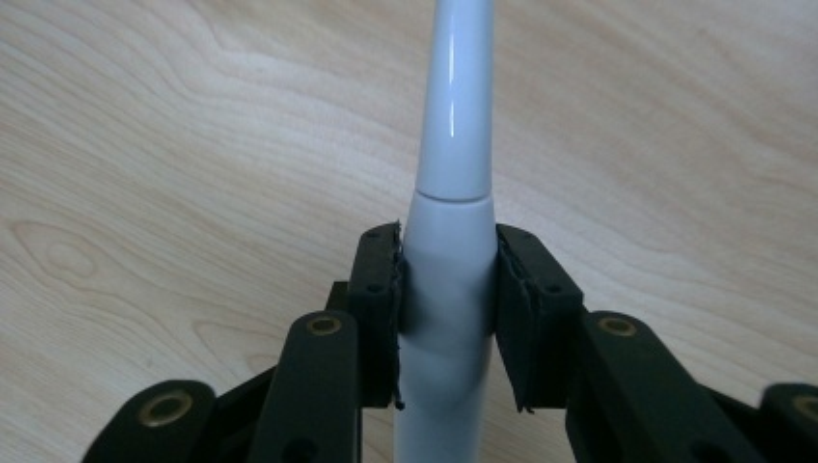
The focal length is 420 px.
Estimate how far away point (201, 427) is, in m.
0.05
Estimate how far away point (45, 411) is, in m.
0.19
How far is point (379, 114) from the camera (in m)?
0.19
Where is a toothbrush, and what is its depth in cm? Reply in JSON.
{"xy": [450, 238], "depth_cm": 8.3}
